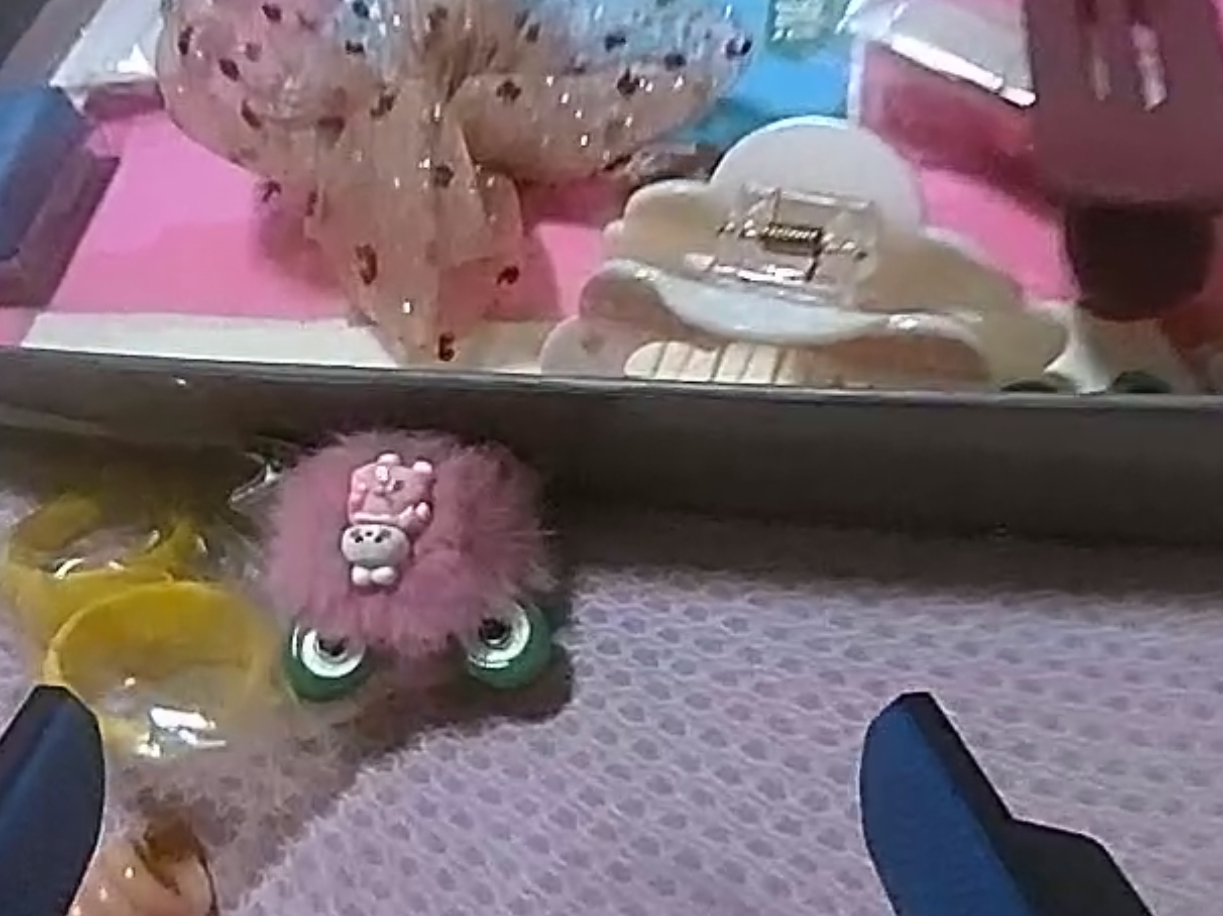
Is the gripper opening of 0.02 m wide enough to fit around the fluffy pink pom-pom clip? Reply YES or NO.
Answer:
NO.
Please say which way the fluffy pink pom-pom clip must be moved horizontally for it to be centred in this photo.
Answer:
Right.
